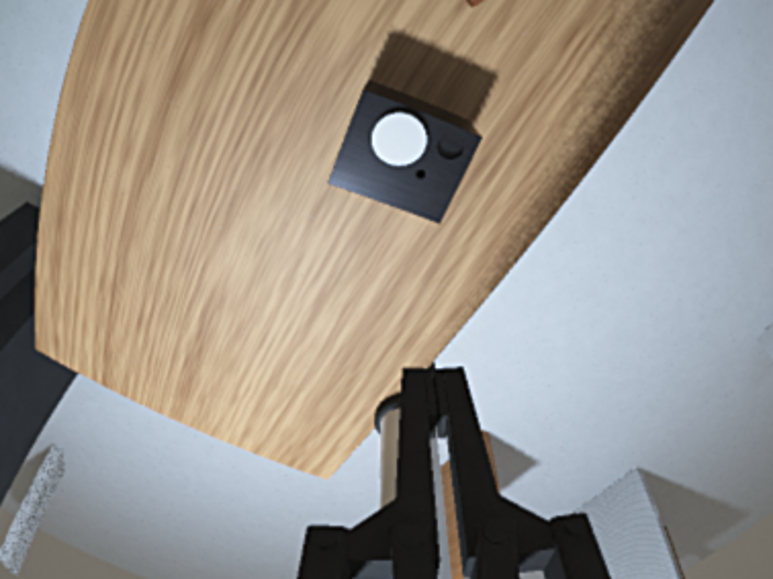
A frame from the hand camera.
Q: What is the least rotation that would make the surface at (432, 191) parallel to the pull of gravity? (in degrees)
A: About 90 deg.
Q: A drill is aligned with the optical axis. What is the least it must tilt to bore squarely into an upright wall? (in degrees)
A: About 57 deg.
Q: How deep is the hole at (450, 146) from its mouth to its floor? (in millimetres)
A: About 7 mm.
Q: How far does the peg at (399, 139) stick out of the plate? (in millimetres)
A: About 7 mm.
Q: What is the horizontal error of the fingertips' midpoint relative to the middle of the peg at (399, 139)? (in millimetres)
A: About 8 mm.
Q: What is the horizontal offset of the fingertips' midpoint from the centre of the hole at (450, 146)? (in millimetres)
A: About 33 mm.
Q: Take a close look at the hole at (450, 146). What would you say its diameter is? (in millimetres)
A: About 21 mm.
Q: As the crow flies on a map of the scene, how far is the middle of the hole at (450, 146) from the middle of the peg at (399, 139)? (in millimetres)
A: About 40 mm.
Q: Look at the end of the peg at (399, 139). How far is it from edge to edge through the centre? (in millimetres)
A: About 40 mm.
